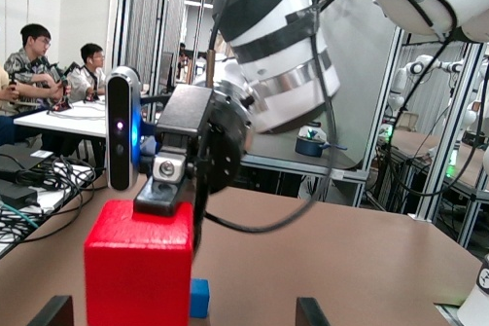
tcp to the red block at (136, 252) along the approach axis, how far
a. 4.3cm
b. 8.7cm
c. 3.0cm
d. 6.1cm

b

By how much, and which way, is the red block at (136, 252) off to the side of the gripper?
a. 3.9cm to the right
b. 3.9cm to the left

b

